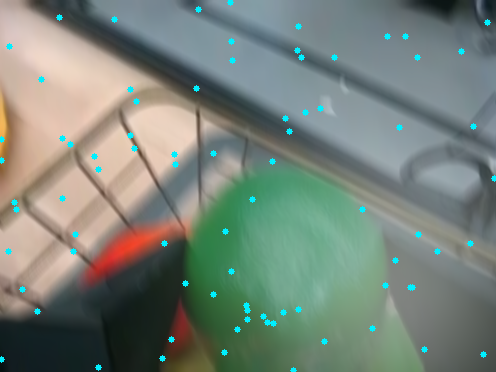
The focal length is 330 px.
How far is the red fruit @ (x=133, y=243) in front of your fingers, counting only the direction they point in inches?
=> 1.7
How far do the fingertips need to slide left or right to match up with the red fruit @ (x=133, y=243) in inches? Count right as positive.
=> -2.6
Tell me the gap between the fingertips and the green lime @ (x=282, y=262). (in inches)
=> 1.2
